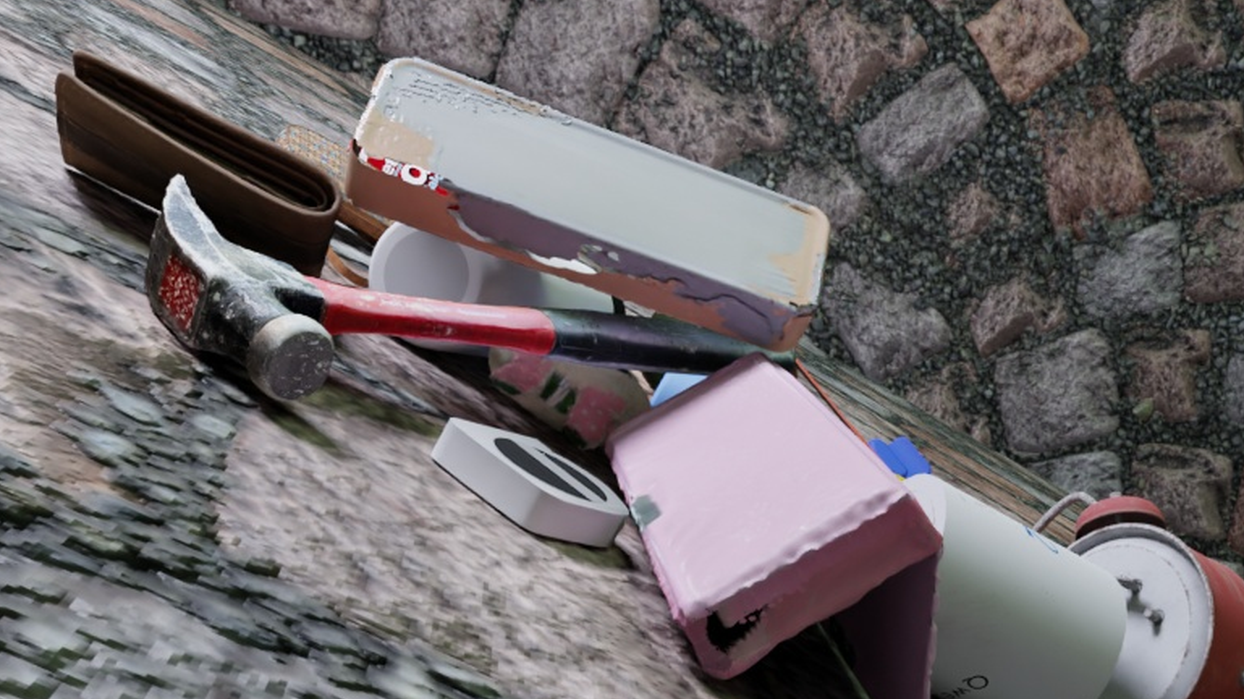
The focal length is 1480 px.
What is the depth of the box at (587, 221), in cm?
70.1
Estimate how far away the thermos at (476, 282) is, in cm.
82.2
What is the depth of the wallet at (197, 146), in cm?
64.8
